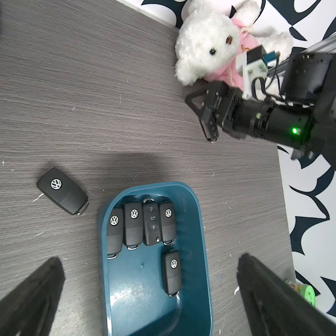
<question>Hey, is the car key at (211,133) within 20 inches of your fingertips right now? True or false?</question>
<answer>True.</answer>
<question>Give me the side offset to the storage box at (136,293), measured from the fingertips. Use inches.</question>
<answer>left 0.7</answer>
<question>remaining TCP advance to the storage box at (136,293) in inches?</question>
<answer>4.5</answer>
